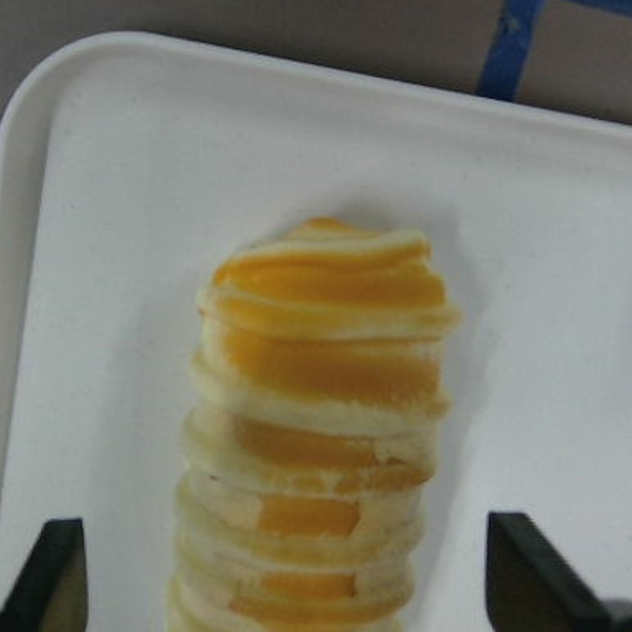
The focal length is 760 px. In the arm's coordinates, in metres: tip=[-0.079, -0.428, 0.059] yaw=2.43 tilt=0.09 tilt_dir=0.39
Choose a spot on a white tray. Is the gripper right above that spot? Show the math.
White tray: pixel (618, 362)
Spot straight below the gripper: (281, 502)
Gap right in the image ~ 0.095 m
Gap up in the image ~ 0.020 m
Image right, in the arm's axes = (cos(yaw), sin(yaw)) = (cos(2.43), sin(2.43)) = (-0.757, 0.653)
Image up, in the arm's axes = (-sin(yaw), cos(yaw)) = (-0.653, -0.757)
Move = gap right * image right + gap up * image up = 0.095 * (-0.757, 0.653) + 0.020 * (-0.653, -0.757) = (-0.085, 0.047) m
Target = tip + move = (-0.079, -0.428) + (-0.085, 0.047) = (-0.164, -0.381) m
Distance to move = sqrt((-0.085)**2 + 0.047**2) = 0.097 m
Lined up (within 0.02 m)? 0.097 >= 0.02, so no
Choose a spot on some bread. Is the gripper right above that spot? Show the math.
Bread: pixel (316, 413)
Spot straight below the gripper: (281, 502)
Gap right in the image ~ 0.008 m
Gap up in the image ~ 0.023 m
Image right, in the arm's axes = (cos(yaw), sin(yaw)) = (cos(2.43), sin(2.43)) = (-0.757, 0.653)
Image up, in the arm's axes = (-sin(yaw), cos(yaw)) = (-0.653, -0.757)
Move = gap right * image right + gap up * image up = 0.008 * (-0.757, 0.653) + 0.023 * (-0.653, -0.757) = (-0.021, -0.012) m
Target = tip + move = (-0.079, -0.428) + (-0.021, -0.012) = (-0.100, -0.440) m
Distance to move = sqrt((-0.021)**2 + (-0.012)**2) = 0.024 m
Lined up (within 0.02 m)? 0.024 >= 0.02, so no
